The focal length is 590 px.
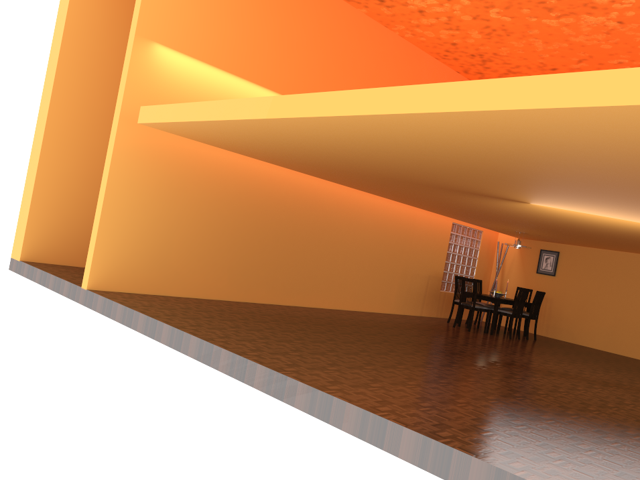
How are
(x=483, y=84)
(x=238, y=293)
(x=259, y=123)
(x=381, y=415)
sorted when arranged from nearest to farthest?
(x=483, y=84) → (x=381, y=415) → (x=259, y=123) → (x=238, y=293)

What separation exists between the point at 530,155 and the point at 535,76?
1131mm

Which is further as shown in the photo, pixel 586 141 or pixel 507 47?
pixel 507 47

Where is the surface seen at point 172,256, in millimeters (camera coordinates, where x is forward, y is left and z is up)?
(6705, 1659, -185)

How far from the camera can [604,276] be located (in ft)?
33.4

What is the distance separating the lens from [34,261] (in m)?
7.62

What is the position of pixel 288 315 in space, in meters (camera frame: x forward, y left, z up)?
(6.98, 0.37, -0.89)

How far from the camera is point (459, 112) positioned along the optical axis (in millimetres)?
3206

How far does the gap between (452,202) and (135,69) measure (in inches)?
159

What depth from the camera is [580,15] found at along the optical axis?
7.19m

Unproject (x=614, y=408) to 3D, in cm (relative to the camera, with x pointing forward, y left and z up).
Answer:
(483, -241, -138)

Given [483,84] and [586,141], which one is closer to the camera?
[483,84]

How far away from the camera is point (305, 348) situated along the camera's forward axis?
496cm

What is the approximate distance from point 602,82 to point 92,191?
6.89 m

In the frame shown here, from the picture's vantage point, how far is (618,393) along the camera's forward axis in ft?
18.6

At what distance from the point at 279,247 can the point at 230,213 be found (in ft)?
2.97

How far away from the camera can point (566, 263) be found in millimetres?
10672

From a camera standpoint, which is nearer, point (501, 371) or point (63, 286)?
point (501, 371)

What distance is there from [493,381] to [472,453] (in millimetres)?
2293

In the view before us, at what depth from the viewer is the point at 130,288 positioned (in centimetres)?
640

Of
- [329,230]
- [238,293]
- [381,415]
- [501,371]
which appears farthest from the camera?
[329,230]

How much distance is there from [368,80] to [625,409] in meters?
5.55

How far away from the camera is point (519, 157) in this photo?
4063 mm
